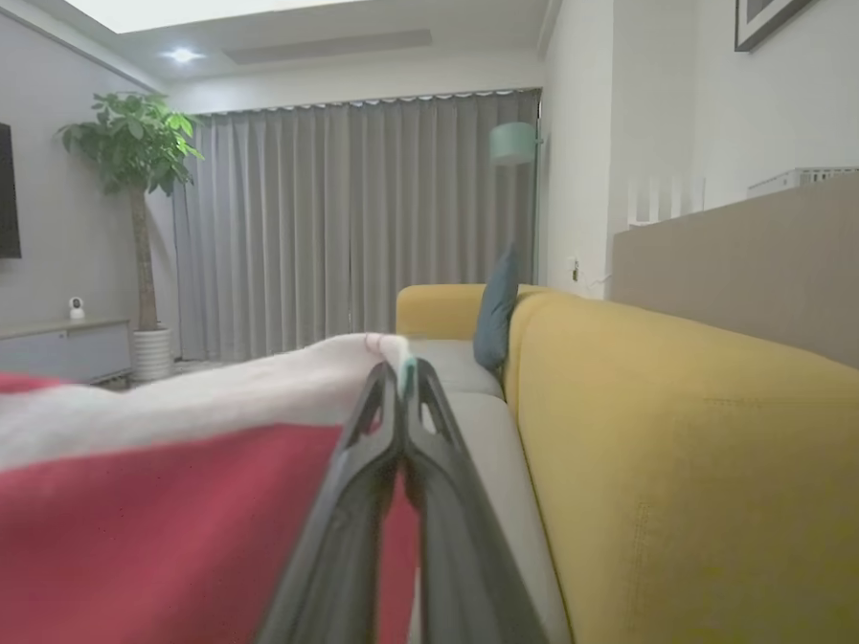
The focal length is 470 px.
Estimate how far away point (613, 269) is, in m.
1.640
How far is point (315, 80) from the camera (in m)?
3.747
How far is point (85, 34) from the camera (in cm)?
307.8
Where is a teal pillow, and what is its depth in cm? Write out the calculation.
Location: (492, 331)
Opposite edges: (486, 368), (505, 252)
Size in the image = √((505 - 486)² + (368 - 252)²) = 118 px
True size ≈ 47.5 cm
Distance = focal length · true size / size in the image = 470 · 47.5 / 118 = 189.2 cm
